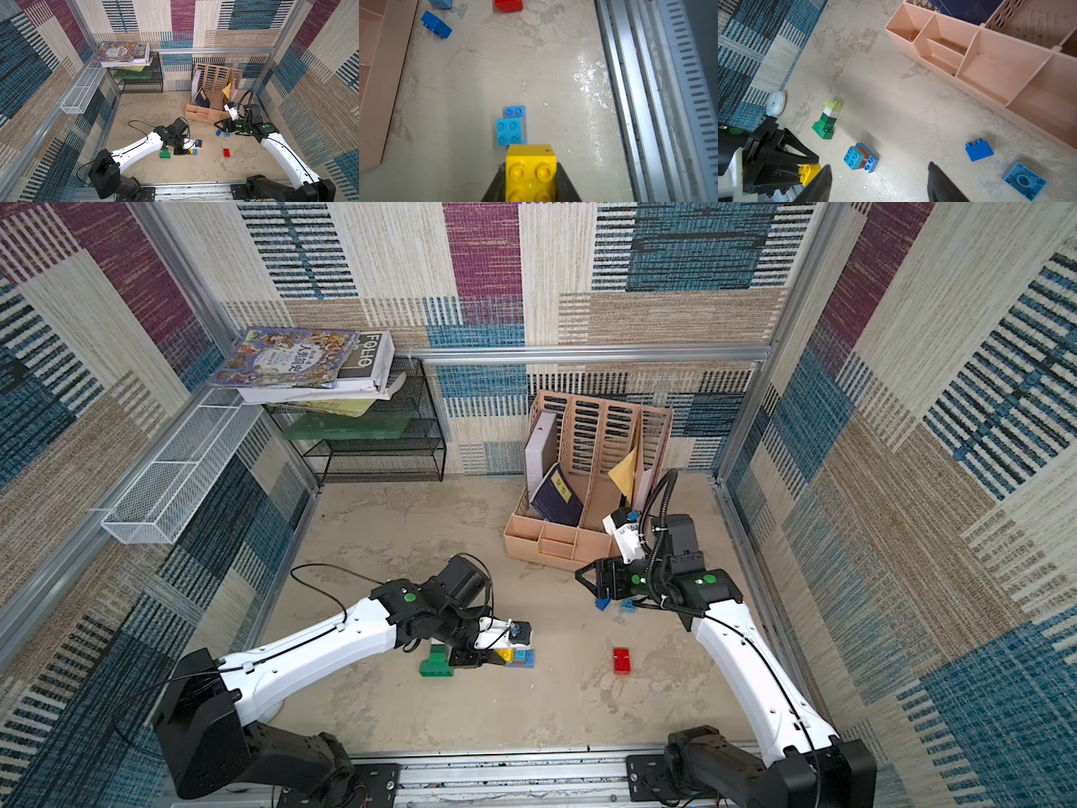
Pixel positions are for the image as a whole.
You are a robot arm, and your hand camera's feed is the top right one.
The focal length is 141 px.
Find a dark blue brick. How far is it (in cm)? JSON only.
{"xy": [979, 150], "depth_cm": 21.4}
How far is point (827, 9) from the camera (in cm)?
67.3
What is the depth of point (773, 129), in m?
0.207
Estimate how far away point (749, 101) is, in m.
0.637
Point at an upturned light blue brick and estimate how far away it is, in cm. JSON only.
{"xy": [1025, 180], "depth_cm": 19.2}
